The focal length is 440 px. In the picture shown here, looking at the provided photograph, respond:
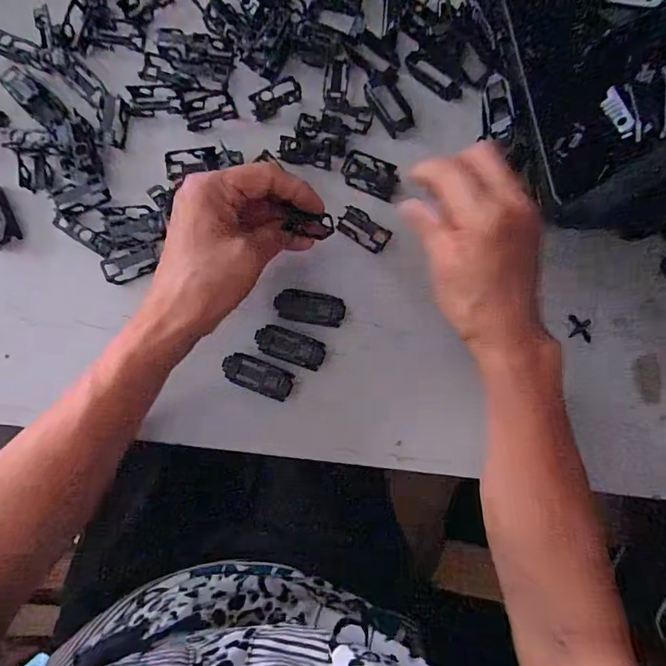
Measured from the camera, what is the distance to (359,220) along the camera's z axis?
1.087ft

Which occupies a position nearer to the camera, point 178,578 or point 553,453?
point 553,453

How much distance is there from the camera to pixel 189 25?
1.132 feet

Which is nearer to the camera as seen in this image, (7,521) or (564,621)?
(7,521)

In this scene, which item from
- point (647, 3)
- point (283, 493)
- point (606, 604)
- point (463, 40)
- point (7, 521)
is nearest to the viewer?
point (7, 521)

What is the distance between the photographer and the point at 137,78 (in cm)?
34.2

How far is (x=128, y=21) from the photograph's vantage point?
34.8 cm

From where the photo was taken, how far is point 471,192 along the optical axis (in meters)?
0.249

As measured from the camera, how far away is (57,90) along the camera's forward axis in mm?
332

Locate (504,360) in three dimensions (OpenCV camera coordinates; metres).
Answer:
(0.104, 0.017, 0.270)

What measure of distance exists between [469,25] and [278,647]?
44.7cm

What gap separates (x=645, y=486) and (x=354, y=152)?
0.341 metres

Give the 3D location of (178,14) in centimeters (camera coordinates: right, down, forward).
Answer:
(-12.1, -25.0, 34.7)

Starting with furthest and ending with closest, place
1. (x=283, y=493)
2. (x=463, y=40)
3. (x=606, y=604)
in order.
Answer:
(x=283, y=493) → (x=463, y=40) → (x=606, y=604)

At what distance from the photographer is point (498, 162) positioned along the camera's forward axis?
0.842 feet

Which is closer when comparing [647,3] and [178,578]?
[647,3]

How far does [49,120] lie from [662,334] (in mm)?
495

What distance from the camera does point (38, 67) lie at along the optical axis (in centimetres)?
33.5

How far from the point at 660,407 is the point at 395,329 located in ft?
0.683

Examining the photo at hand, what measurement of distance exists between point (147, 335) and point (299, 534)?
25.8 centimetres

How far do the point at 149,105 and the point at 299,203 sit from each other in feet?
0.526

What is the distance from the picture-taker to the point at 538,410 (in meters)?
0.271

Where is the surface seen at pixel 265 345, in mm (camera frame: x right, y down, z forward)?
(-48, 9, 315)
